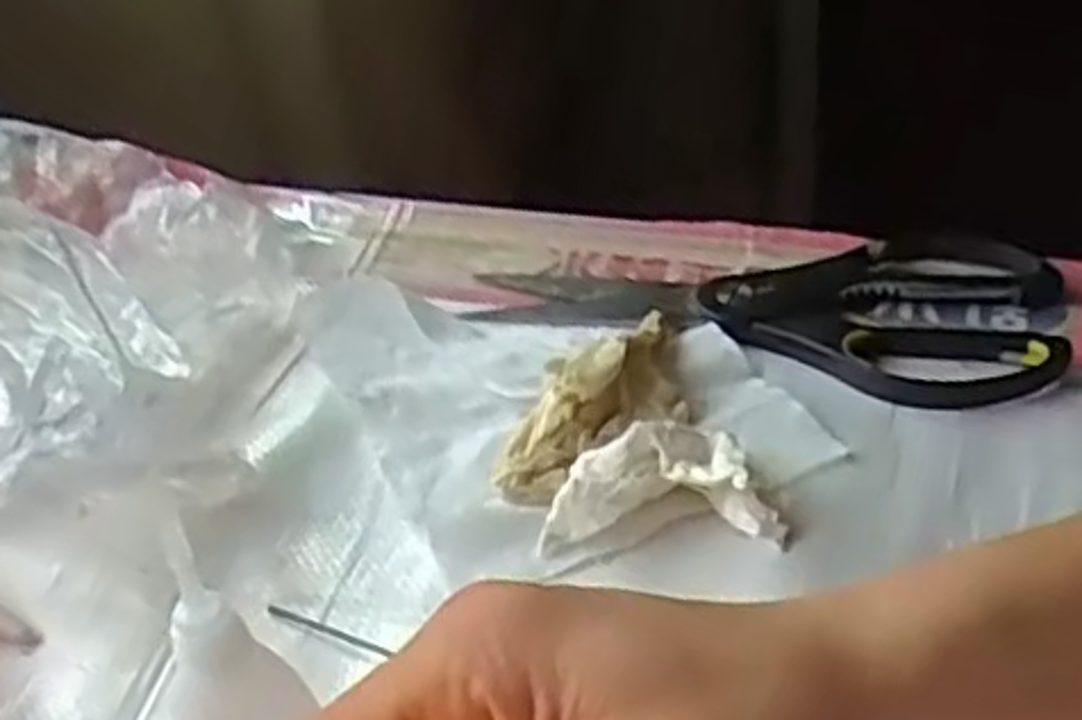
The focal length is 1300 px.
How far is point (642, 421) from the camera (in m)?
0.402
